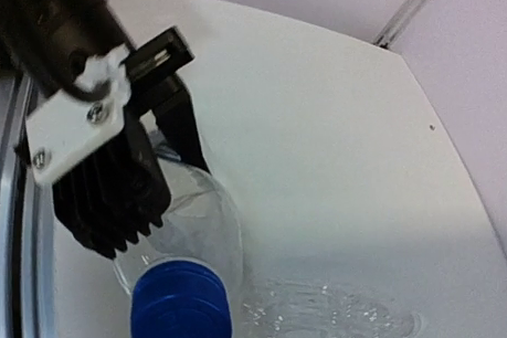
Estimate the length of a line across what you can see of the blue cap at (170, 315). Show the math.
Physical size ≈ 2.8 cm
Edges: (130, 315), (230, 315)
Apparent size = 230 - 130 = 100 px
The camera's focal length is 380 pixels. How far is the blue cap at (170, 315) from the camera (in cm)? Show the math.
Depth = focal length × physical size / apparent size = 380 × 2.8 / 100 = 10.6 cm
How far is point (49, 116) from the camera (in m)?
0.119
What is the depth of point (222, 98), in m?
0.474
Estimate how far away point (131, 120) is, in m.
0.121
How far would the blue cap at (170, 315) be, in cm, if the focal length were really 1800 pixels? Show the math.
Depth = focal length × physical size / apparent size = 1800 × 2.8 / 100 = 50.4 cm
